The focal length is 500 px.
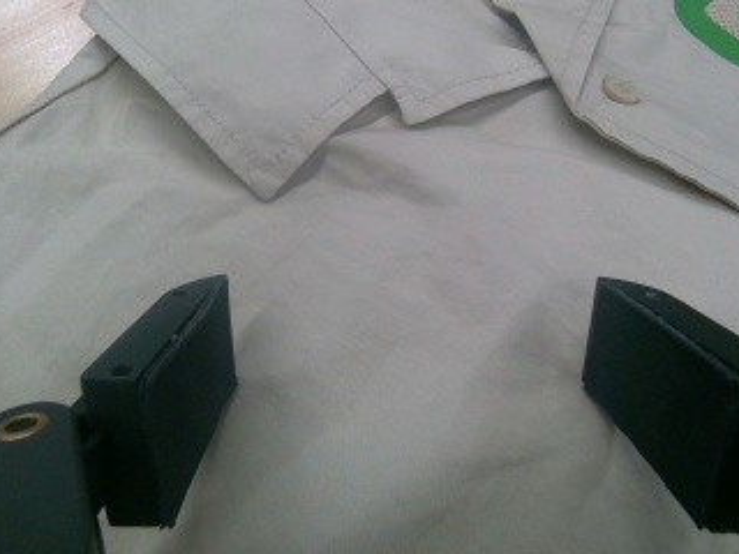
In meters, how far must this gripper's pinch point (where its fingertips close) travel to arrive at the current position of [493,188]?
0.034

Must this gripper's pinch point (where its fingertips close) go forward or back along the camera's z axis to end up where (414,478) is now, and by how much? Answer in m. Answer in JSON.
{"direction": "back", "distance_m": 0.024}

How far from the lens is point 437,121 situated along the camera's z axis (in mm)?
127

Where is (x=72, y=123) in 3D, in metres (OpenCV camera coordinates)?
(-0.079, -0.041, 0.131)

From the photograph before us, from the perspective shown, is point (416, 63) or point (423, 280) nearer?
point (423, 280)

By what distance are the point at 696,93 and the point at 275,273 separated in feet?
0.404

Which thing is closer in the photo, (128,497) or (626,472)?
(128,497)

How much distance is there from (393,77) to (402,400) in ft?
0.265

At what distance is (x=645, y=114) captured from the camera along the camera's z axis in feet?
0.416

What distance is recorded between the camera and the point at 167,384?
6.5 centimetres

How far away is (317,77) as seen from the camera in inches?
4.91

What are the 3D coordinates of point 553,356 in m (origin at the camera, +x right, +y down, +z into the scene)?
(0.037, 0.016, 0.101)

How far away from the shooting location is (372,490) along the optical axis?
0.087 meters

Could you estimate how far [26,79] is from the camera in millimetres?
146

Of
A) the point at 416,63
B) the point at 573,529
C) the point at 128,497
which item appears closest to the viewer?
the point at 128,497

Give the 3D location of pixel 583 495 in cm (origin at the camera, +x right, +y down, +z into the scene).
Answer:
(3.7, 3.8, 8.7)

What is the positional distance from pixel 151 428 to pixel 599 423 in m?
0.077

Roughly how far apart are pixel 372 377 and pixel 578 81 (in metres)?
0.093

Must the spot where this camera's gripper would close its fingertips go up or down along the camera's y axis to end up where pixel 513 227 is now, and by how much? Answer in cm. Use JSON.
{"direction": "up", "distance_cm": 1.8}

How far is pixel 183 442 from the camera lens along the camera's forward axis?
69 mm

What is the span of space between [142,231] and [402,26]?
0.088m

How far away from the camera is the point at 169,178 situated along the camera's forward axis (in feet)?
0.399

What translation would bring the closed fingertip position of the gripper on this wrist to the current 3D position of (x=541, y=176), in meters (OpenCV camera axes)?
(0.032, -0.030, 0.007)

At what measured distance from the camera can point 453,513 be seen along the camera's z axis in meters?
0.086

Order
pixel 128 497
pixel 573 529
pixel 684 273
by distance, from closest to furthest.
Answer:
pixel 128 497
pixel 573 529
pixel 684 273

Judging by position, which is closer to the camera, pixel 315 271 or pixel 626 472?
pixel 626 472
